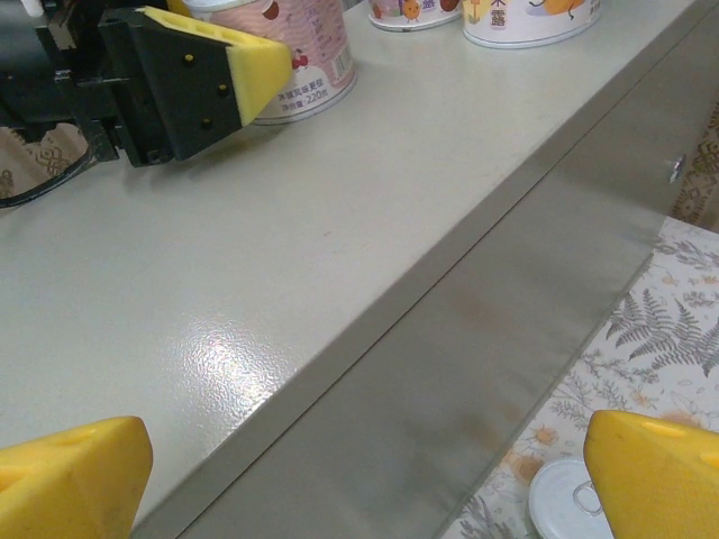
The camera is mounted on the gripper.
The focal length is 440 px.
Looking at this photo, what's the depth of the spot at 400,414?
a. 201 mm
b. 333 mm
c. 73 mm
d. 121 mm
a
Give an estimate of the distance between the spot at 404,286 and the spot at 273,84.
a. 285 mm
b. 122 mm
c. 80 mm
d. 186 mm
b
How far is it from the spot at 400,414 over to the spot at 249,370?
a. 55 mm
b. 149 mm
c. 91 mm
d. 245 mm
c
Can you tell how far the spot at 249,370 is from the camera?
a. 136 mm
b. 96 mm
a
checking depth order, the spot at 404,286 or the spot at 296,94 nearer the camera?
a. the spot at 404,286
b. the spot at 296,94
a
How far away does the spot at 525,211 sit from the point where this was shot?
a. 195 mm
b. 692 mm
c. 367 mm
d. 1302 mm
a
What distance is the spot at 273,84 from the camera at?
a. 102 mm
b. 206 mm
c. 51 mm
b
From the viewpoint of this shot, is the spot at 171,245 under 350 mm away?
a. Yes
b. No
a
